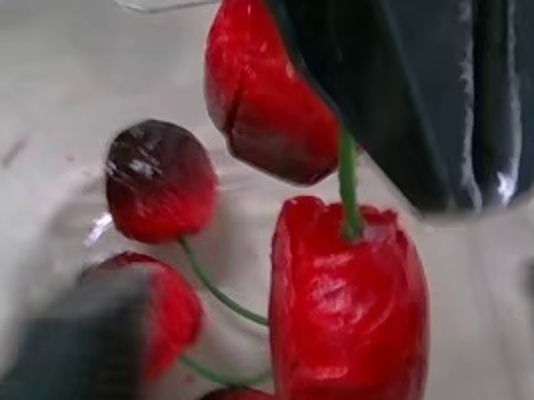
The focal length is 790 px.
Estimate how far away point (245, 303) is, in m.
0.202
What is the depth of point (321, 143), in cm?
11.1
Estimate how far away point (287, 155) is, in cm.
11.5
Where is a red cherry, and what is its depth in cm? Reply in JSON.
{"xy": [277, 127], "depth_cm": 11.1}
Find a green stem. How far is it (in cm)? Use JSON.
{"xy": [241, 311], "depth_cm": 20.1}
